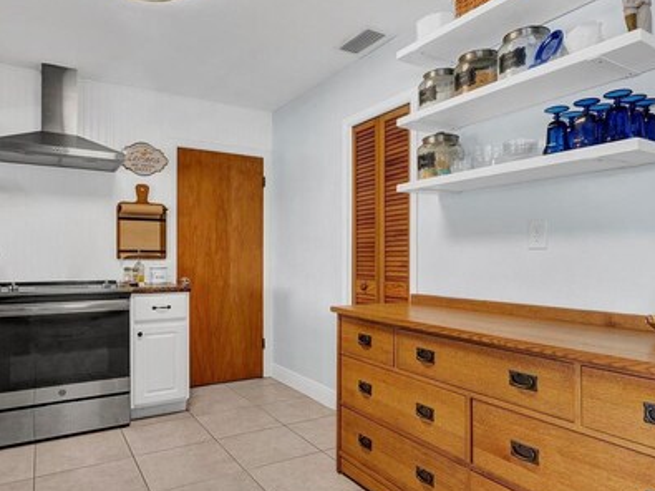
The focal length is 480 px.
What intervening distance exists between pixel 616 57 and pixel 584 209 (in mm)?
596

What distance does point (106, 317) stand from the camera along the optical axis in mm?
3126

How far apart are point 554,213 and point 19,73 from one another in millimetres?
3694

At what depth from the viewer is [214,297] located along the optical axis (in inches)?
166

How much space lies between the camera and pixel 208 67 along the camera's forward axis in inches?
137

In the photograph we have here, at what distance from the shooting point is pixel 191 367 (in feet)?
13.4

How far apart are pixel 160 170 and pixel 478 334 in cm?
318

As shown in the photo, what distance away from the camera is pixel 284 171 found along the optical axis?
4.32 meters

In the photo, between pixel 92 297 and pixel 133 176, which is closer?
pixel 92 297

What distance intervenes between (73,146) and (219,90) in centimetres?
126

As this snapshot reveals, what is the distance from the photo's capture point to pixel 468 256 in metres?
2.48

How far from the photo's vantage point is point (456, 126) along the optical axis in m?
2.50

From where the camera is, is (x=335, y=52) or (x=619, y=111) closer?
(x=619, y=111)

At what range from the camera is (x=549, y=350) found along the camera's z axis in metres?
1.44

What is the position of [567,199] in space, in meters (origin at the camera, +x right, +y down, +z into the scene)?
(1.01, -0.19, 2.03)

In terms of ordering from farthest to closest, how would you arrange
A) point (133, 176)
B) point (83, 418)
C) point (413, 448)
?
point (133, 176) > point (83, 418) > point (413, 448)

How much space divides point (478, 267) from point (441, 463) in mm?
986

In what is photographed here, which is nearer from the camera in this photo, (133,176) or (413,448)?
(413,448)

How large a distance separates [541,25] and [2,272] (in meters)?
3.68

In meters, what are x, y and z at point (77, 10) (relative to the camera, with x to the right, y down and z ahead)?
(-1.42, -1.32, 2.68)

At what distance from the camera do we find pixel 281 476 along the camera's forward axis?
2.44 m

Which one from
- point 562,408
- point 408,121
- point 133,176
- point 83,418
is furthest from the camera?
point 133,176

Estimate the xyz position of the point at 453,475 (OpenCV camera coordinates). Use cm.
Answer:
(48, 87, 180)
